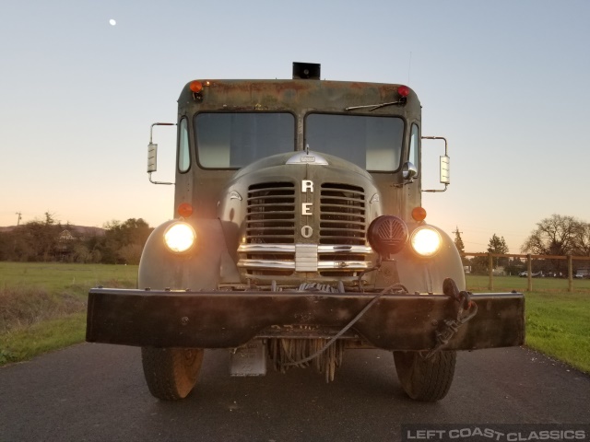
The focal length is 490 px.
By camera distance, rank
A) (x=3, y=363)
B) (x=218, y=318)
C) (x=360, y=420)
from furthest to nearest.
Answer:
(x=3, y=363) > (x=360, y=420) > (x=218, y=318)

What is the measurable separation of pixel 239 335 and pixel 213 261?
2.96ft

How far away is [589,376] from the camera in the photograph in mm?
5426

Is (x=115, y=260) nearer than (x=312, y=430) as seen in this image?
No

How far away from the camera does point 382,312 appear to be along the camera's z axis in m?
2.96

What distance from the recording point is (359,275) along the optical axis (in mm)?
3498

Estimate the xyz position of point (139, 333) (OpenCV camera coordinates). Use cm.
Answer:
(-95, 69, 297)

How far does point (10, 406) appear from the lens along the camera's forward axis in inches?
157

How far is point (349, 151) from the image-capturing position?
5410mm

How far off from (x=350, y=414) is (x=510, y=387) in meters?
2.07

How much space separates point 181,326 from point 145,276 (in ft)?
2.58

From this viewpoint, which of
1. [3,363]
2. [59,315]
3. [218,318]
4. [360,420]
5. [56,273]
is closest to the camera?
[218,318]

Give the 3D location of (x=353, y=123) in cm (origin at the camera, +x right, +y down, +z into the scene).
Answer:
(66, -110, 550)

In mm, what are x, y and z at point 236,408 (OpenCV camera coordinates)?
(-476, 1526, 3963)

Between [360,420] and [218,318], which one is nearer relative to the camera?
[218,318]

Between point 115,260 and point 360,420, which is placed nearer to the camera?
point 360,420

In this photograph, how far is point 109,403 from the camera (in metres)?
4.11

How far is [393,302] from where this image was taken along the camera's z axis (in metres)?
2.96

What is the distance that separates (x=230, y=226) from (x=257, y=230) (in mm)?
309

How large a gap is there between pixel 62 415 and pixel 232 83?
3712 mm

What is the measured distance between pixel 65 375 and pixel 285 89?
399cm

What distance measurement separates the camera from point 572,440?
328 centimetres

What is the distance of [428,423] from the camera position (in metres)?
3.60
